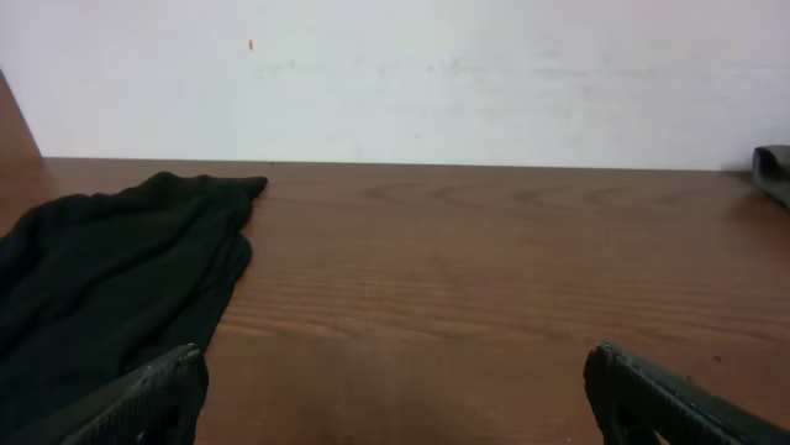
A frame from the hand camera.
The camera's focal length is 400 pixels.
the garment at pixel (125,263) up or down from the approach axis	Down.
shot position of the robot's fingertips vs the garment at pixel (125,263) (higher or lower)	Lower.
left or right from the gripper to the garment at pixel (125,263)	Left.
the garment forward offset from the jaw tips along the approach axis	22.3 cm.
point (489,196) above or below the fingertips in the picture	Above.
